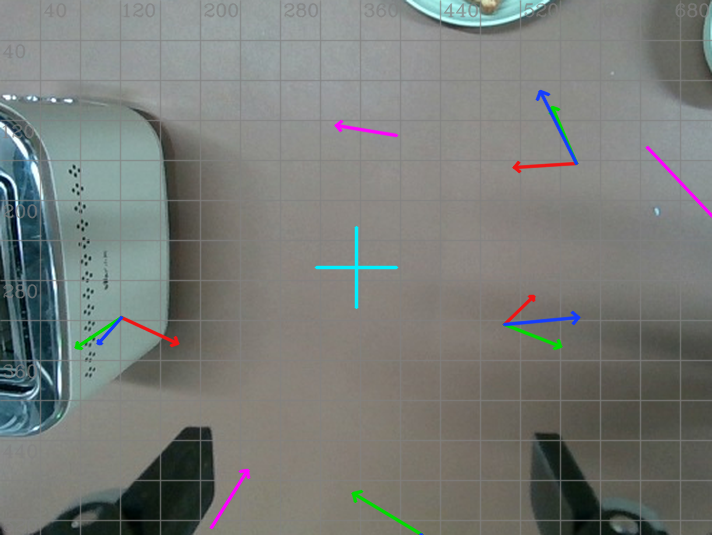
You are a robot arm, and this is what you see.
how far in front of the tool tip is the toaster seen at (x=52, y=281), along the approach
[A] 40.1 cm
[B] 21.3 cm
[B]
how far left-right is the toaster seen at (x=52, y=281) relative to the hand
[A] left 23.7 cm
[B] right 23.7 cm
[A]
